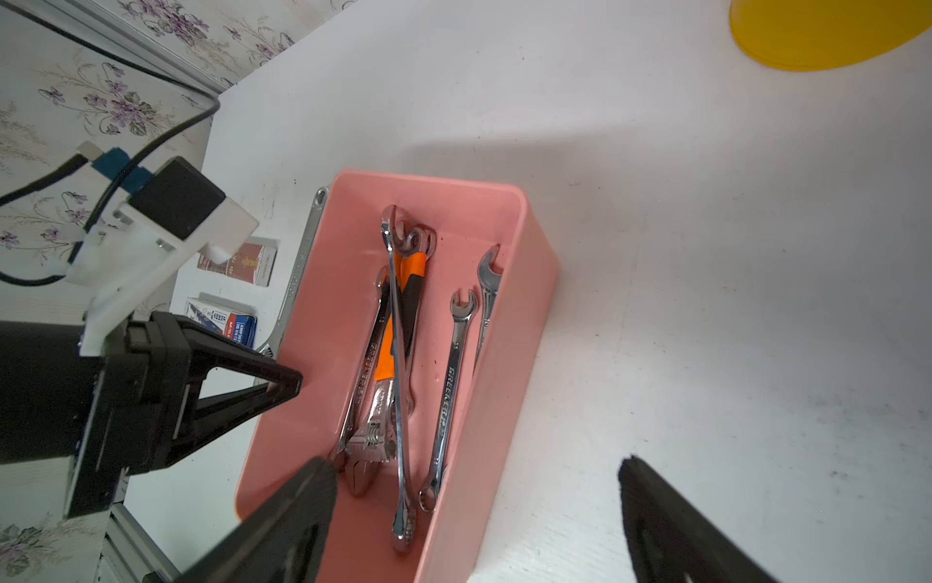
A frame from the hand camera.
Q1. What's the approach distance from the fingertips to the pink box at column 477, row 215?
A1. 0.152 metres.

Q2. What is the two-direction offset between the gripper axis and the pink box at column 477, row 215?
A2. Right: 0.006 metres, then up: 0.033 metres.

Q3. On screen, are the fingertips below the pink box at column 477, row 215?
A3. Yes.

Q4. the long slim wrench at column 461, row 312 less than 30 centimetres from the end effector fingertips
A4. Yes.

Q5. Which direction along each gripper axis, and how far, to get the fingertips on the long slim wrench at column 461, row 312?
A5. Left: 0.005 metres, then down: 0.038 metres, then forward: 0.154 metres.

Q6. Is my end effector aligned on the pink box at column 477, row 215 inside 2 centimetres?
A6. No.

